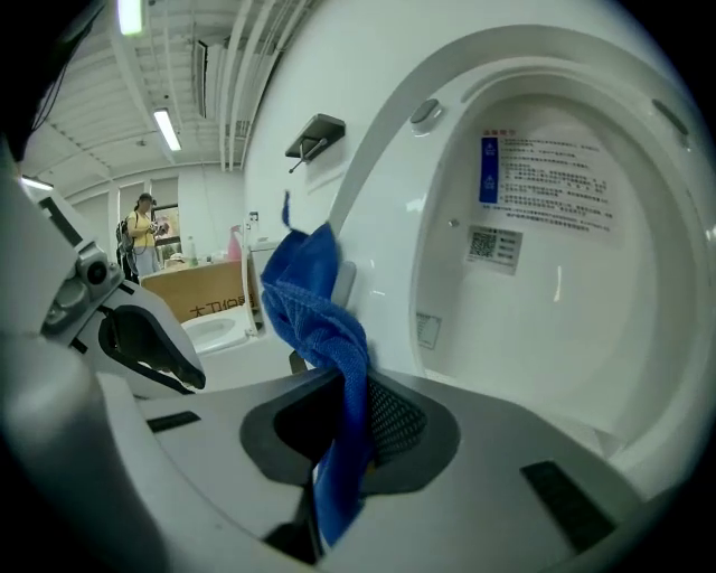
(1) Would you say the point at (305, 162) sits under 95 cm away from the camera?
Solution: Yes.
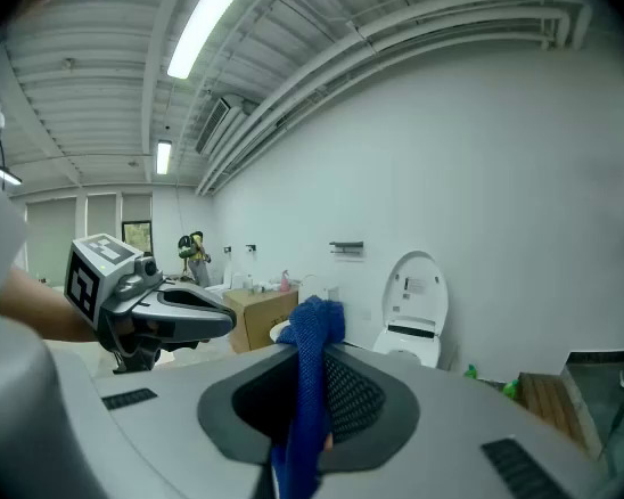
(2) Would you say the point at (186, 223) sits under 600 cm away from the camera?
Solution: Yes.
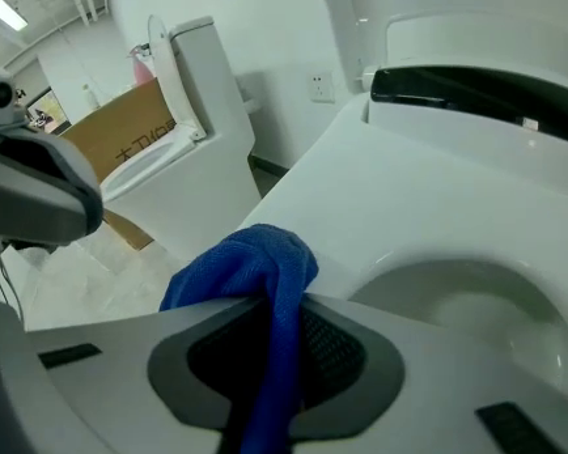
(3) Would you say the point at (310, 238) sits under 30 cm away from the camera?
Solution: Yes.
